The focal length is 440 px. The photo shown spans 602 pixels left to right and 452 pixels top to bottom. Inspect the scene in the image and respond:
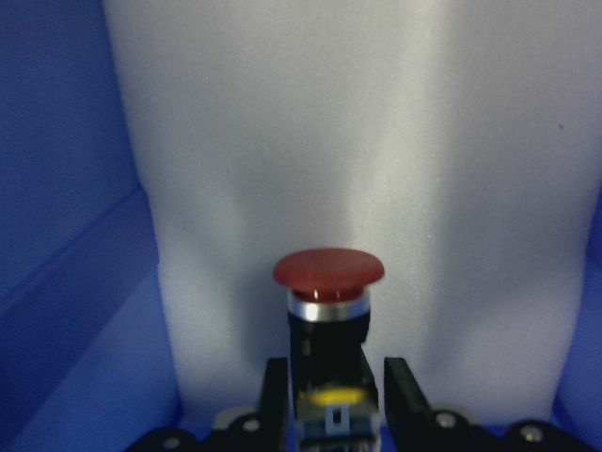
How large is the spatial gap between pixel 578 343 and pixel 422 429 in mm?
107

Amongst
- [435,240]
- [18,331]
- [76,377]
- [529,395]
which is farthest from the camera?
[529,395]

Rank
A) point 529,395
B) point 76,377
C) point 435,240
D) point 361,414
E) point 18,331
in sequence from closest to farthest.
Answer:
point 18,331 < point 76,377 < point 361,414 < point 435,240 < point 529,395

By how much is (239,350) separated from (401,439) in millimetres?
87

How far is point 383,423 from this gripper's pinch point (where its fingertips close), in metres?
0.064

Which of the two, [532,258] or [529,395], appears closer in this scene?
[532,258]

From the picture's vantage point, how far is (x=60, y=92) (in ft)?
0.397

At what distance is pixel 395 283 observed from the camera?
0.179 m

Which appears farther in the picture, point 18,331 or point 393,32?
point 393,32

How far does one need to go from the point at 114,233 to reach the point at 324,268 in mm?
72

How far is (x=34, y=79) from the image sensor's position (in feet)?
0.363

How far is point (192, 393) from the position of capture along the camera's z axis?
0.675ft

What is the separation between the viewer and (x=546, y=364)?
18.9 centimetres

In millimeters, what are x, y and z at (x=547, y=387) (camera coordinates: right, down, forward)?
(109, 72, 194)

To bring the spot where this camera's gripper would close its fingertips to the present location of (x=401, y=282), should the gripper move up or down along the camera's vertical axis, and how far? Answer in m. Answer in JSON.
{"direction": "up", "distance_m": 0.034}

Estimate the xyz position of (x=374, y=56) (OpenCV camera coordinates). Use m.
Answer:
(0.024, -0.056, 0.145)

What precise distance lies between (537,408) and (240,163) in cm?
17.2

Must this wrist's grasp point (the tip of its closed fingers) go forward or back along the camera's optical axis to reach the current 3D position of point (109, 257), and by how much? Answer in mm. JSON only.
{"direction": "back", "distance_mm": 19}

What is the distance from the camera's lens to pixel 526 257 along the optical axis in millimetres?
171

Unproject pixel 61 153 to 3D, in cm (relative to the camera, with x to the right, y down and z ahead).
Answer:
(-6.7, -2.0, 12.1)

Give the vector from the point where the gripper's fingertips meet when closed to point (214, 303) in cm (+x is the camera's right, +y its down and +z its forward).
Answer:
(-4.9, -2.5, 2.6)

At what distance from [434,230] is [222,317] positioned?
0.096 m

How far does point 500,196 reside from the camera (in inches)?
6.37

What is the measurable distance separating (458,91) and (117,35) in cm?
11.6

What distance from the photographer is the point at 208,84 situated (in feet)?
0.495

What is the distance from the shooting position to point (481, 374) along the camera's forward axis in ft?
0.634
